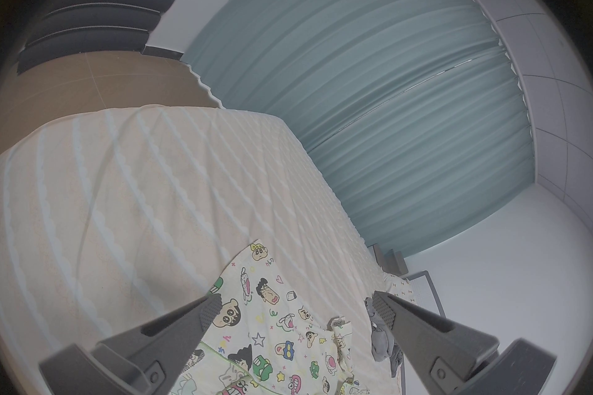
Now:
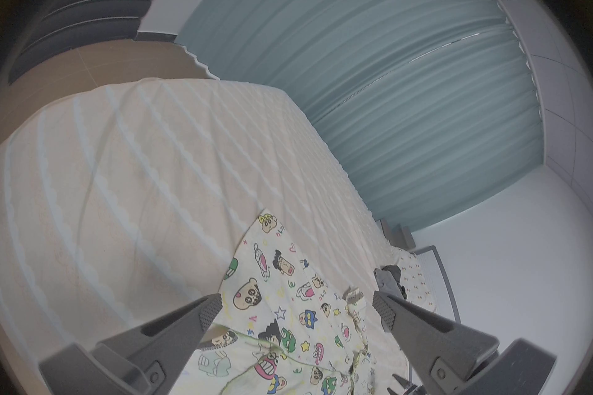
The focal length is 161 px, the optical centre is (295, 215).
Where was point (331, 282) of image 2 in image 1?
[319, 315]
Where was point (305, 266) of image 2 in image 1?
[292, 298]
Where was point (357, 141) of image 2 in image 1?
[351, 169]
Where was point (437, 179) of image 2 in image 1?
[429, 205]
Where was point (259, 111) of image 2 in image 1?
[256, 142]
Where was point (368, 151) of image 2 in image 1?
[361, 179]
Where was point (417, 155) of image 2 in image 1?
[410, 182]
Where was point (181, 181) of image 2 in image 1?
[175, 219]
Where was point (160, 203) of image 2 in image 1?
[155, 242]
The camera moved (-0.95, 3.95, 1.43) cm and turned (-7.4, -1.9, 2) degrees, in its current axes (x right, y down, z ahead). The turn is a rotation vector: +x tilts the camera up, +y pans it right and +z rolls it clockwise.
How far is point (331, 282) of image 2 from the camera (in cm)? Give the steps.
Same point in image 1: (319, 315)
Lens distortion: too large to triangulate
Estimated depth ≈ 44.0 cm
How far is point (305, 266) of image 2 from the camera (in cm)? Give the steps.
Same point in image 1: (292, 298)
Lens distortion: too large to triangulate
Estimated depth ≈ 37.6 cm
